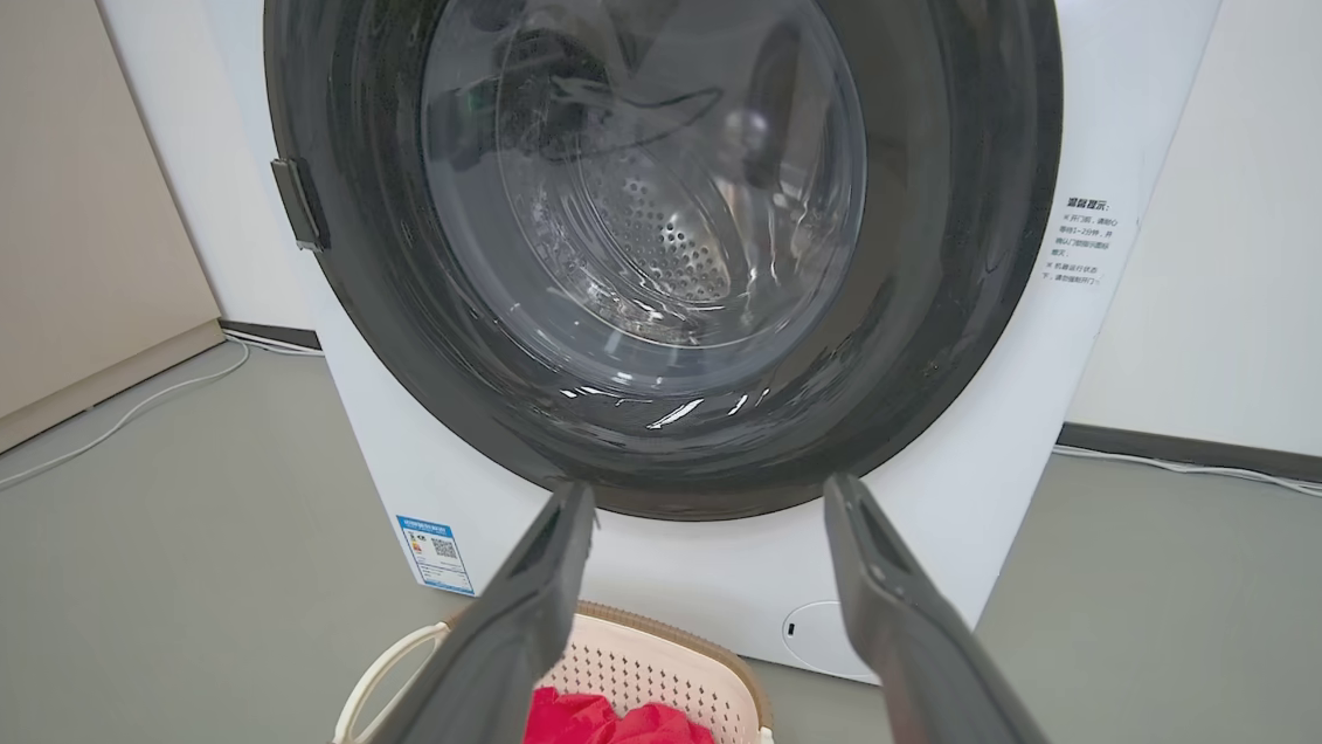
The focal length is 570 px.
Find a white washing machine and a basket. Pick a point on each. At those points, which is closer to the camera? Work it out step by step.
White washing machine: at (718, 218), depth ≈ 39.6 cm
Basket: at (639, 662), depth ≈ 49.8 cm
Comparison: 39.6 < 49.8
Answer: white washing machine
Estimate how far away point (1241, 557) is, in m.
0.700
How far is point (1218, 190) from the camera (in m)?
0.667
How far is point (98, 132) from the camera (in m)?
0.922
